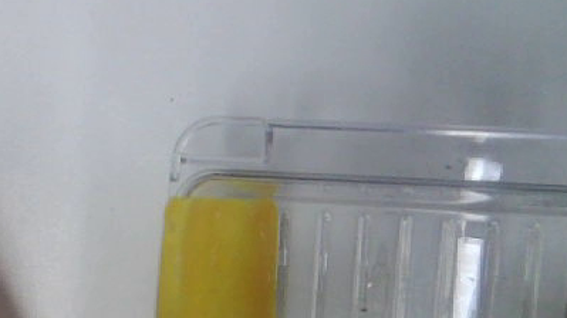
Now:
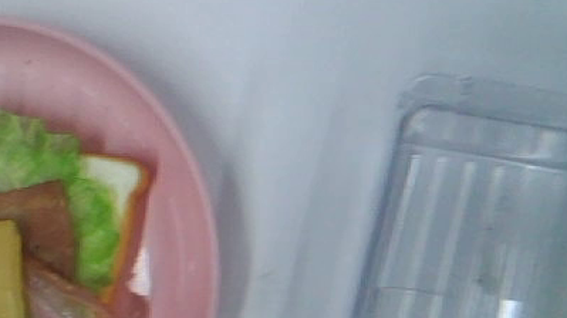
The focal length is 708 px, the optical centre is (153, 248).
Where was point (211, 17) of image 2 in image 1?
out of view
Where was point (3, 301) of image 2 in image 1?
out of view
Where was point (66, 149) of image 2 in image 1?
out of view
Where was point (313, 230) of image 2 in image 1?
out of view
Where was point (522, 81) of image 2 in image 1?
[382, 88]
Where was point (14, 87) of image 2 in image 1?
out of view
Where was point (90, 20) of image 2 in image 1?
out of view
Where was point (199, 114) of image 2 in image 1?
out of view
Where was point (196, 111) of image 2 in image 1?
out of view
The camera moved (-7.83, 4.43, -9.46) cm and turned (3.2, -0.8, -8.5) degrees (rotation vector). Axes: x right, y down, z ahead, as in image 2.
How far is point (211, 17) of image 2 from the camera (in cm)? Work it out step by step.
Match in image 1: out of view, so can't triangulate
Estimated depth ≈ 30.3 cm
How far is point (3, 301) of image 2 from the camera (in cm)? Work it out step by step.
Match in image 1: out of view, so can't triangulate
Estimated depth ≈ 27.7 cm
